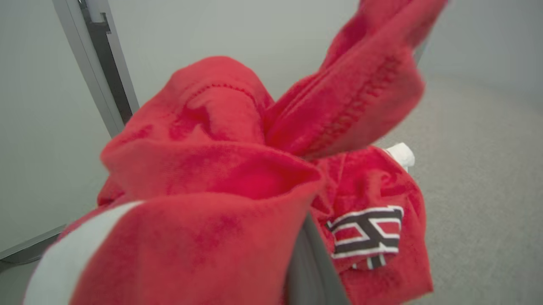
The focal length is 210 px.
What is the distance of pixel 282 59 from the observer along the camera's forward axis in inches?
25.24

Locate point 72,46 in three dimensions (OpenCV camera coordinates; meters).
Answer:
(-0.334, -0.178, 0.332)

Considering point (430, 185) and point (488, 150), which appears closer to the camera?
point (430, 185)

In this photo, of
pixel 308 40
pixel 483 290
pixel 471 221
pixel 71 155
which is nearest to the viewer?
pixel 483 290

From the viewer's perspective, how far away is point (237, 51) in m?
0.531

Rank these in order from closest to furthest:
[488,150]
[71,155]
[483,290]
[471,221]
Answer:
[483,290]
[471,221]
[488,150]
[71,155]

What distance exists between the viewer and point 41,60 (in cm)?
31.2

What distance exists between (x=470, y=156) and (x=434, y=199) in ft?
0.450

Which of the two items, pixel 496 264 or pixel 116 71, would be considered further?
pixel 116 71

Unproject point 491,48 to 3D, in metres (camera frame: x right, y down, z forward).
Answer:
(0.733, -0.342, 0.638)

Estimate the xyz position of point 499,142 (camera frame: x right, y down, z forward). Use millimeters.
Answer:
(381, -14, 324)

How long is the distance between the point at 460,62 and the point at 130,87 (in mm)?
1032

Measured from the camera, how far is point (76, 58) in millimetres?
344

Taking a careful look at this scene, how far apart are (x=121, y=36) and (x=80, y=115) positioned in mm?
173

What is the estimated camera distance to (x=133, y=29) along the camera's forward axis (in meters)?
0.373

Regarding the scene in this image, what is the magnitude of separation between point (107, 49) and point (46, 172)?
27.8 centimetres

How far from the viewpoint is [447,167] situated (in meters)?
0.268

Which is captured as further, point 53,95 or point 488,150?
point 53,95

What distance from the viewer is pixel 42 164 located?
38.4cm

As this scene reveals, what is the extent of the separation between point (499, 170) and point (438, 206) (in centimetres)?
15.4

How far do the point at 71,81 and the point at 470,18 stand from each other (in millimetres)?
1126

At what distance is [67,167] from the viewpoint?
1.371ft

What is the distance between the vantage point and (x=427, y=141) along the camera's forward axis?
31.5 centimetres
